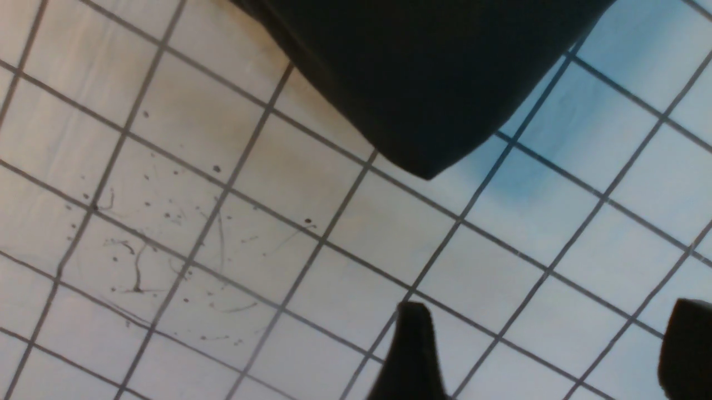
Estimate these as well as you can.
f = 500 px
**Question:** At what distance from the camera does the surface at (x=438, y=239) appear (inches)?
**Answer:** 8.8 in

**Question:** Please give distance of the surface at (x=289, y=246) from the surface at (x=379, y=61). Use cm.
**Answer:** 9.6 cm

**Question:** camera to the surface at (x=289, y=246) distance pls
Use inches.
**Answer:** 8.9 in

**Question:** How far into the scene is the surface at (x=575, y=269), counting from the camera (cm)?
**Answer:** 22.6 cm

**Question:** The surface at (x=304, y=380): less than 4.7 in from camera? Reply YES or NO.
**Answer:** NO

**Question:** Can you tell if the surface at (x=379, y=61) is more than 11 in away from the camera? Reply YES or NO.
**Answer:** NO

